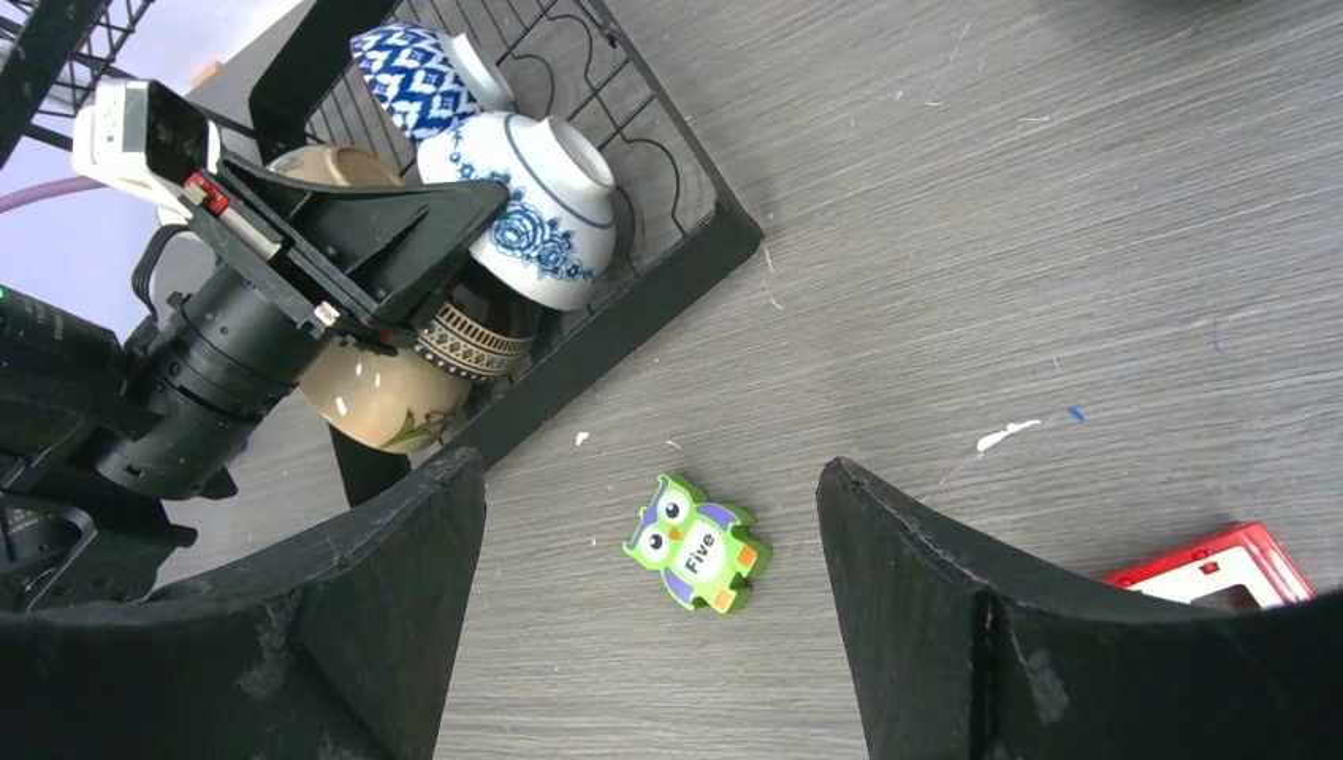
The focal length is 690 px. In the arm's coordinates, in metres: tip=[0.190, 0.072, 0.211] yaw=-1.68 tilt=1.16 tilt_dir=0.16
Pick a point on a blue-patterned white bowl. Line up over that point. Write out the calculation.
Blue-patterned white bowl: pixel (436, 83)
Spot straight below the gripper: (887, 505)
Gap right in the picture ≈ -0.208 m
Gap up in the picture ≈ 0.240 m
Picture right, in the arm's axes = (cos(yaw), sin(yaw)) = (cos(-1.68), sin(-1.68)) = (-0.109, -0.994)
Picture up, in the arm's axes = (-sin(yaw), cos(yaw)) = (0.994, -0.109)
Move = gap right · picture right + gap up · picture up = -0.208 · (-0.109, -0.994) + 0.240 · (0.994, -0.109) = (0.261, 0.181) m
Goal = tip + move = (0.190, 0.072) + (0.261, 0.181) = (0.451, 0.253) m
Length of the move = √(0.261² + 0.181²) = 0.318 m
Lined up before the move (within 0.02 m)? 0.318 ≥ 0.02, so no
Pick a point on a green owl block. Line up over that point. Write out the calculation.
Green owl block: pixel (692, 545)
Spot straight below the gripper: (887, 505)
Gap right in the picture ≈ -0.094 m
Gap up in the picture ≈ -0.018 m
Picture right, in the arm's axes = (cos(yaw), sin(yaw)) = (cos(-1.68), sin(-1.68)) = (-0.109, -0.994)
Picture up, in the arm's axes = (-sin(yaw), cos(yaw)) = (0.994, -0.109)
Move = gap right · picture right + gap up · picture up = -0.094 · (-0.109, -0.994) + (-0.018) · (0.994, -0.109) = (-0.008, 0.095) m
Goal = tip + move = (0.190, 0.072) + (-0.008, 0.095) = (0.182, 0.167) m
Length of the move = √((-0.008)² + 0.095²) = 0.095 m
Lined up before the move (within 0.02 m)? 0.095 ≥ 0.02, so no
